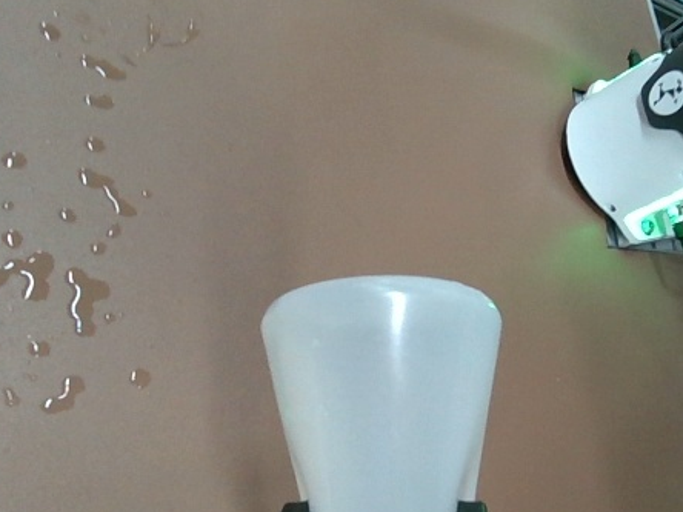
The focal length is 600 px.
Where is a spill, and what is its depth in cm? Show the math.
Location: (89, 289)
Edges: (87, 275), (87, 335)
Apparent span = 335 − 275 = 60 px
True span ≈ 3.4 cm
Distance = focal length × true span / apparent span = 600 × 3.4 / 60 = 34.0 cm
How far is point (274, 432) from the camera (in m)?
0.366
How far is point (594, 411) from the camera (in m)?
0.524
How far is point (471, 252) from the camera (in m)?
0.497
